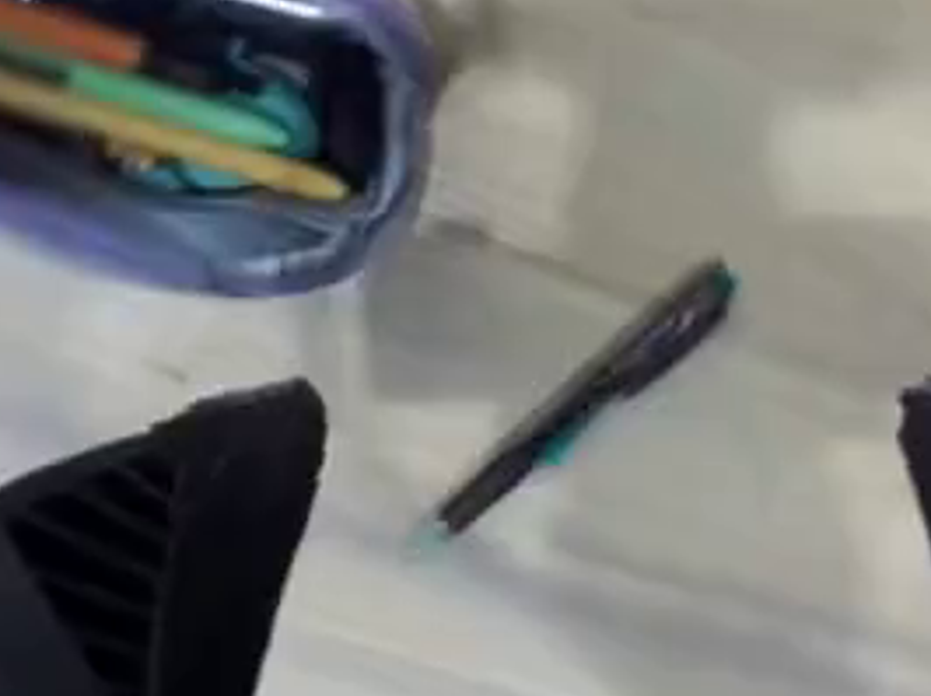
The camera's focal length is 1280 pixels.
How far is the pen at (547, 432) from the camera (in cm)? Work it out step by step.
Real size: about 13.2 cm
Opposite edges: (433, 531), (733, 274)
Apparent size = sqrt((733 - 433)^2 + (531 - 274)^2) = 395 px
Distance = focal length * real size / apparent size = 1280 * 13.2 / 395 = 42.8 cm
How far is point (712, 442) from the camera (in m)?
0.44
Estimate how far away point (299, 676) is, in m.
0.44
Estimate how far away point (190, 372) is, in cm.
41.8
